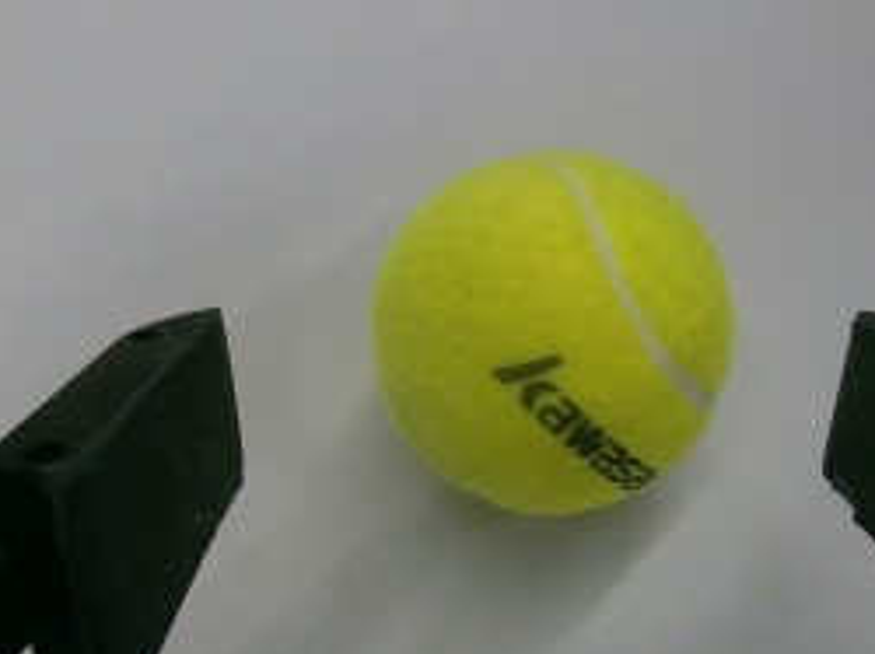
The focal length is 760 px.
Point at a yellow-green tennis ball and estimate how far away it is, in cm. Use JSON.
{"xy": [554, 309], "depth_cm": 11.1}
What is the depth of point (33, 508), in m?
0.068
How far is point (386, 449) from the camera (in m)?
0.164
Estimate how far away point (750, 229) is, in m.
0.204
